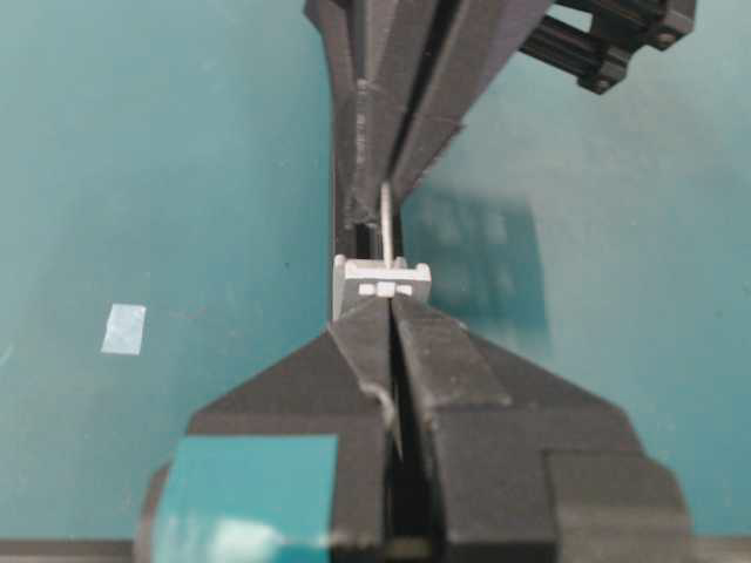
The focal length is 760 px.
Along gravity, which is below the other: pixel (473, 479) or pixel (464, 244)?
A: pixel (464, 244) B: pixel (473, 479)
A

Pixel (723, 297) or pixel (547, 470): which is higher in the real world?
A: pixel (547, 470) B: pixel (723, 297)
A

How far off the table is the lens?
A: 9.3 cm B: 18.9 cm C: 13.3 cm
B

